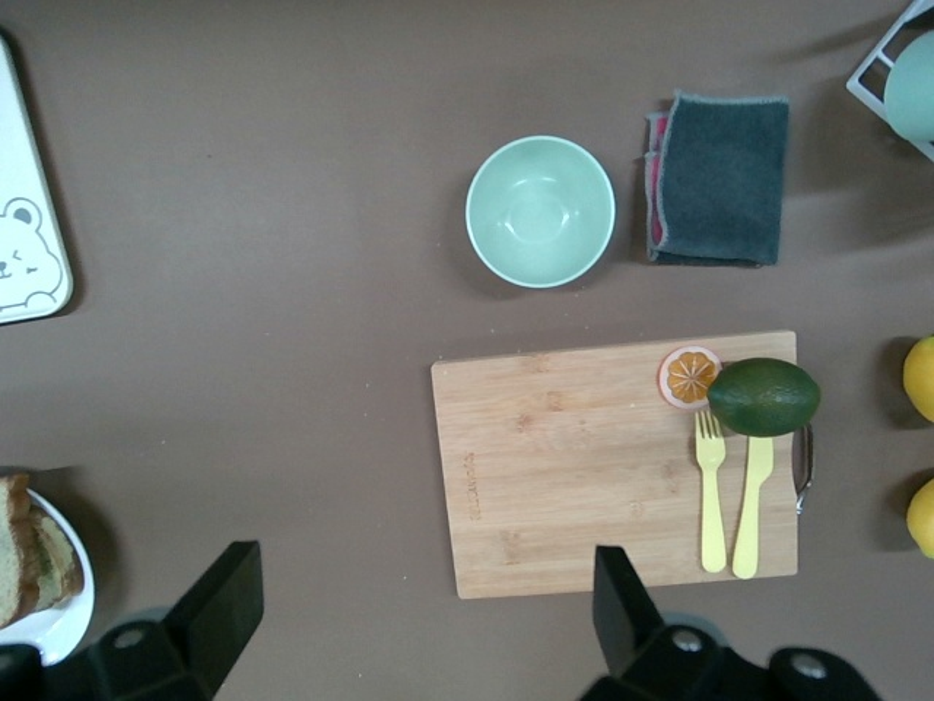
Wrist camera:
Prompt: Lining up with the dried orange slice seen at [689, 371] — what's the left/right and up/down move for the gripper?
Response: Right 0.209 metres, up 0.003 metres

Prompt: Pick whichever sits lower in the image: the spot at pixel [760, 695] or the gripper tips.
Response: The spot at pixel [760, 695]

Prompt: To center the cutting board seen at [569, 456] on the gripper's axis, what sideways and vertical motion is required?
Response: Right 0.107 metres, down 0.078 metres

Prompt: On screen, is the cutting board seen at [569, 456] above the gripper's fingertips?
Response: Yes

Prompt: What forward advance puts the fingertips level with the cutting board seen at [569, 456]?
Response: 0.355 metres

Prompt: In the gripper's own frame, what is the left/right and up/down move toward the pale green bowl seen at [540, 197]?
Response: Right 0.075 metres, up 0.155 metres

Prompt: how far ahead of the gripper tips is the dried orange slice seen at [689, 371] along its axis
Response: 0.340 metres

